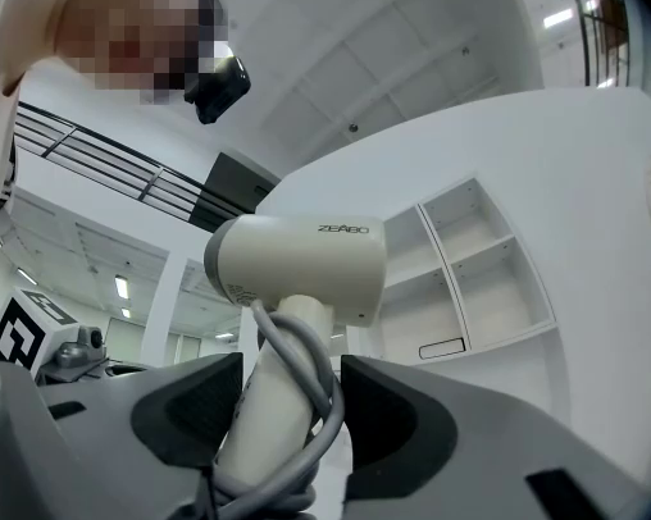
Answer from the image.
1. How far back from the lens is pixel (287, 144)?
409 cm.
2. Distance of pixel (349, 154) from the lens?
177 cm.
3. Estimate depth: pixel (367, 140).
166 cm.
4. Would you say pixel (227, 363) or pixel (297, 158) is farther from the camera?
Pixel (297, 158).
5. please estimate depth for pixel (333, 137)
410 cm.
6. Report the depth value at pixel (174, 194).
213 cm.
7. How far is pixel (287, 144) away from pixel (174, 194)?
292 cm.
